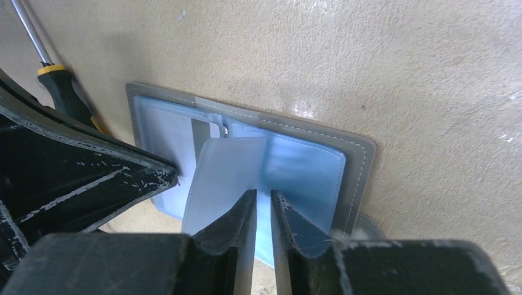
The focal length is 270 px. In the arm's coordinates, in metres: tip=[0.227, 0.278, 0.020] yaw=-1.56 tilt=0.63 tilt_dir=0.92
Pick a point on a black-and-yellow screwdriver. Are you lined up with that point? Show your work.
Black-and-yellow screwdriver: at (55, 77)
Spot straight below the gripper: (266, 194)
Gap right in the image ≈ -0.171 m
Gap up in the image ≈ 0.053 m
Image right, in the arm's axes = (cos(yaw), sin(yaw)) = (cos(-1.56), sin(-1.56)) = (0.011, -1.000)
Image up, in the arm's axes = (-sin(yaw), cos(yaw)) = (1.000, 0.011)
Move = gap right × image right + gap up × image up = -0.171 × (0.011, -1.000) + 0.053 × (1.000, 0.011) = (0.051, 0.172) m
New position = tip + move = (0.227, 0.278) + (0.051, 0.172) = (0.278, 0.450) m
Distance to move = √(0.051² + 0.172²) = 0.179 m
Lined up (within 0.02 m)? 0.179 ≥ 0.02, so no
